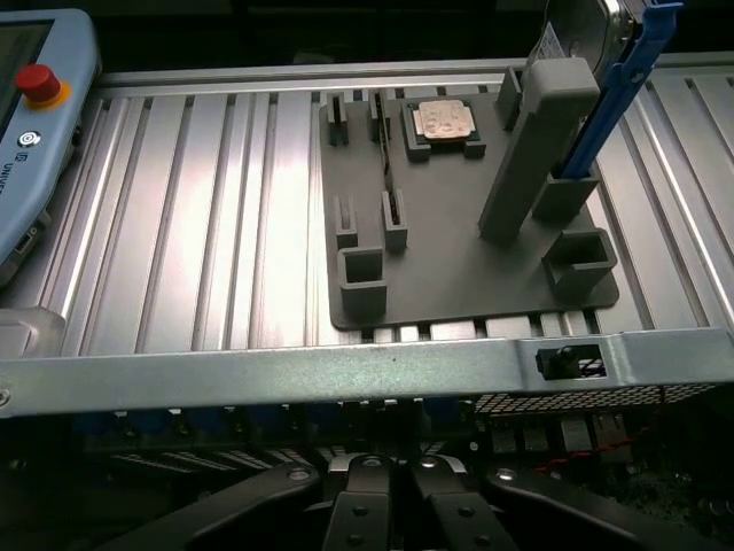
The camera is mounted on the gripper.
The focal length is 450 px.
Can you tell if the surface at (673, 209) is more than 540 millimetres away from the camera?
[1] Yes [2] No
[2] No
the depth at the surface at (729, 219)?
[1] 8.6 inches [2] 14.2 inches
[2] 14.2 inches
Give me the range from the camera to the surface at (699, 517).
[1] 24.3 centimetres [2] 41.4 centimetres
[1] 24.3 centimetres
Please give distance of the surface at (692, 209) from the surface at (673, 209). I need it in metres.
0.015 metres
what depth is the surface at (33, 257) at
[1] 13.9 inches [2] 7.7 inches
[1] 13.9 inches
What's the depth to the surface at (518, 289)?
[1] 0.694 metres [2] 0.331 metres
[2] 0.331 metres
